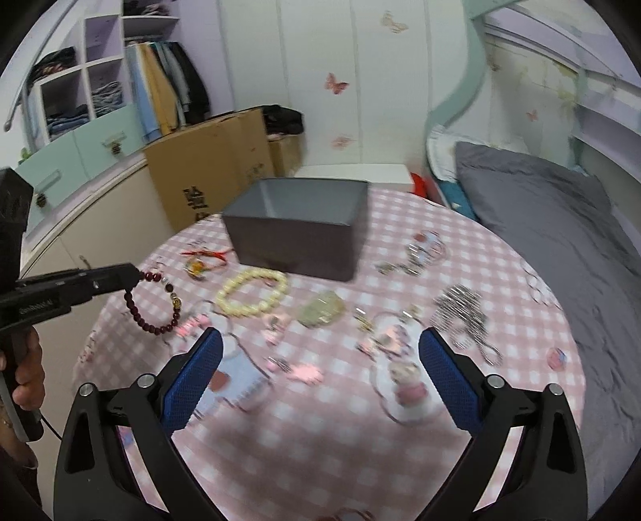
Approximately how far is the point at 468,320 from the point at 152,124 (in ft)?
4.244

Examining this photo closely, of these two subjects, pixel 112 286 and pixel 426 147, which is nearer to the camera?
pixel 112 286

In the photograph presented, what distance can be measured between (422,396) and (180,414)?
0.153m

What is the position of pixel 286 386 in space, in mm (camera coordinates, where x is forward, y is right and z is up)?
(167, -25, -93)

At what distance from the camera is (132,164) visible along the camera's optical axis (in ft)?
2.676

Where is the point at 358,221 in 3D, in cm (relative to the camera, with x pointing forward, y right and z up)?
(22.6, 3.5, 3.6)

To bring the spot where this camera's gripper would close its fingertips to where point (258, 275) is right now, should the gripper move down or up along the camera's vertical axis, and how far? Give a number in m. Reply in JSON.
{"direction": "up", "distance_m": 0.021}

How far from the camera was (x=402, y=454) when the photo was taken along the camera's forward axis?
117mm

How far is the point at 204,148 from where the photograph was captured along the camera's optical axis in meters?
0.725

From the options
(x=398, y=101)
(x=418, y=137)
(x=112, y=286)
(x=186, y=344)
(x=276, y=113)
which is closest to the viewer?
(x=112, y=286)

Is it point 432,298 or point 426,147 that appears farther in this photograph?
point 426,147

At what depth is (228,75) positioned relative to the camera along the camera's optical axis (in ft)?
3.598

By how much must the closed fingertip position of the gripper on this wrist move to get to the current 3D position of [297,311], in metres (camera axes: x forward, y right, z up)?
(0.092, -0.022, -0.009)

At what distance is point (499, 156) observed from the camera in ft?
2.918

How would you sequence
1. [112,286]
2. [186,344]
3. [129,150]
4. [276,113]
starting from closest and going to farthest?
[112,286], [186,344], [129,150], [276,113]

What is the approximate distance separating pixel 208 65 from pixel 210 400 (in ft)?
5.249

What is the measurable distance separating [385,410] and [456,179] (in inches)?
45.08

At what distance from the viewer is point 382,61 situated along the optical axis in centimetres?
96.0

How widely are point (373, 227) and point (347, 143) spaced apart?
1205mm

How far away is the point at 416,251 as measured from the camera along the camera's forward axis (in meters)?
0.266

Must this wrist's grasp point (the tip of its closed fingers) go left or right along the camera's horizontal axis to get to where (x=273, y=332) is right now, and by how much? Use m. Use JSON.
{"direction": "left", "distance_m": 0.042}

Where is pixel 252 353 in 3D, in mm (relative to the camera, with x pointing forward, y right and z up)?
(191, -57, -77)

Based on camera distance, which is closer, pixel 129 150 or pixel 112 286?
pixel 112 286

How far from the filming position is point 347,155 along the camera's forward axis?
1.372m

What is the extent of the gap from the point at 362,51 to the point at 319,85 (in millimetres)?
322

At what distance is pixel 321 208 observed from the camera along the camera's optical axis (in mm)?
222

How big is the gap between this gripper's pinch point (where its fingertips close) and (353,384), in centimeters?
6.7
